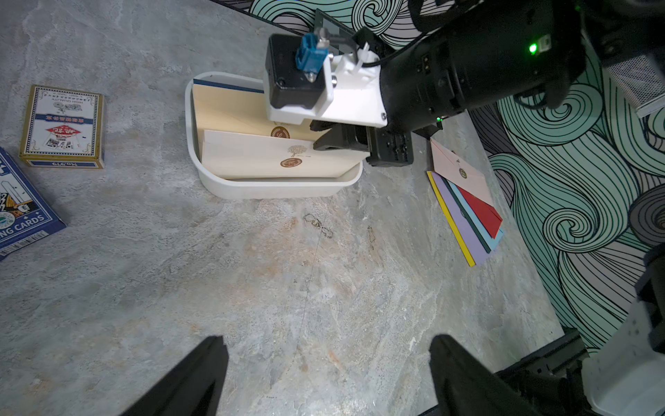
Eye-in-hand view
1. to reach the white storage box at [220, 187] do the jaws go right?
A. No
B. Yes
A. No
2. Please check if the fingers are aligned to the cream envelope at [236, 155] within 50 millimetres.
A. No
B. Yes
A. No
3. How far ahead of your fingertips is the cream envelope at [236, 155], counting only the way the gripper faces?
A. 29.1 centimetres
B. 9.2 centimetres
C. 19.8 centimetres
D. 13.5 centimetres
C. 19.8 centimetres
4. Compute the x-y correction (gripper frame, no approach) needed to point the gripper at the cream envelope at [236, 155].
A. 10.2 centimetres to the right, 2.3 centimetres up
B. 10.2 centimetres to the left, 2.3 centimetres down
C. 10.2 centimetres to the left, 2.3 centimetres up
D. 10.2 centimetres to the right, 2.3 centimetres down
C. 10.2 centimetres to the left, 2.3 centimetres up
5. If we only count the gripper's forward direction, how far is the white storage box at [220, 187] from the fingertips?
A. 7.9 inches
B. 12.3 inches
A. 7.9 inches
